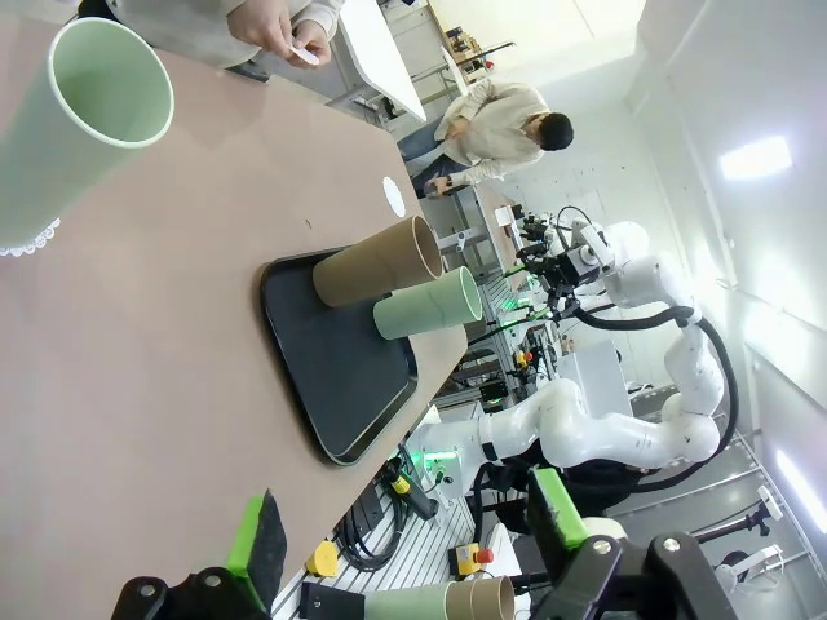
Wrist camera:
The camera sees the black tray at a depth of 639 millimeters.
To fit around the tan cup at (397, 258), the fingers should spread 69 millimeters.
